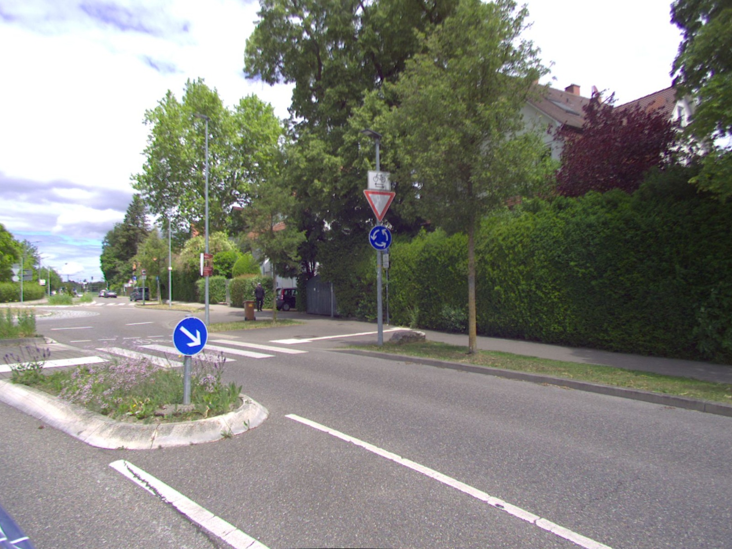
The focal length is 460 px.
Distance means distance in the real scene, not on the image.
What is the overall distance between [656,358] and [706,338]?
943 mm

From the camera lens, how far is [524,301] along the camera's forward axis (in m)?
12.9

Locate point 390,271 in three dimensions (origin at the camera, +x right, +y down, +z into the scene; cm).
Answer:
(93, -14, 1838)

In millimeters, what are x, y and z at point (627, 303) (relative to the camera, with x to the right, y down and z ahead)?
(6036, 645, 10872)

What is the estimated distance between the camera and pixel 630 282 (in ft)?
34.8

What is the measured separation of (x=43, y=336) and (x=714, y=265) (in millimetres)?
17538

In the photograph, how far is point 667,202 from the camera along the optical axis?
33.5 feet

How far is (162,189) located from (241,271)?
66.6ft

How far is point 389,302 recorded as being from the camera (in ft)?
60.2

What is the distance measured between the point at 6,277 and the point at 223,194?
28.4 m

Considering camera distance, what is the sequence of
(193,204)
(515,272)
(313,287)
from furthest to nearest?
(193,204) > (313,287) > (515,272)

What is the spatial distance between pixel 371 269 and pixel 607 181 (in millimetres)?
9218

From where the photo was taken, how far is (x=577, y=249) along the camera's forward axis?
38.3ft

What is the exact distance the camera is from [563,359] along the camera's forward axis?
9.91 metres

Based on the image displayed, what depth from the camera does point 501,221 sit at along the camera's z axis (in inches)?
620

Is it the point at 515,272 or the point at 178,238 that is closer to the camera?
the point at 515,272

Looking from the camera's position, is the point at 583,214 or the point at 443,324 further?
the point at 443,324

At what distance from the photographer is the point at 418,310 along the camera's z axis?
16.7m

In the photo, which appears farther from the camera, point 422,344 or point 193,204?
point 193,204

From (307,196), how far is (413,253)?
835 cm

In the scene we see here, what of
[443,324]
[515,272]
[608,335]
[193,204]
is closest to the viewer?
[608,335]

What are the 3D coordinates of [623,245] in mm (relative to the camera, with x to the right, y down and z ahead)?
(5867, -643, 10738)

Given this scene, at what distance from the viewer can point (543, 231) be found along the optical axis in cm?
1252
